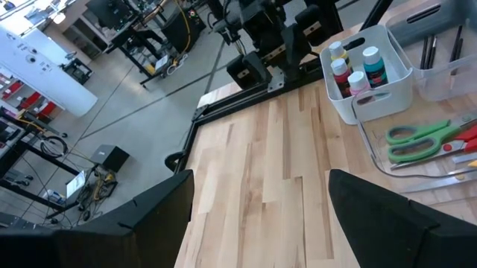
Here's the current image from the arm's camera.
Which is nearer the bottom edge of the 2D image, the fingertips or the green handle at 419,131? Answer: the fingertips
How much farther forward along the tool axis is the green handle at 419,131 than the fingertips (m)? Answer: 0.275 metres
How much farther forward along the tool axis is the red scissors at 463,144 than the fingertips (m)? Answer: 0.232 metres
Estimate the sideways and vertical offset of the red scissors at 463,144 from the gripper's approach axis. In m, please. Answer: right: 0.318 metres; down: 0.076 metres
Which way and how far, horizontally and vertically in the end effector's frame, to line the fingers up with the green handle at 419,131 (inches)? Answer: right: 11.1 inches; down: 2.8 inches
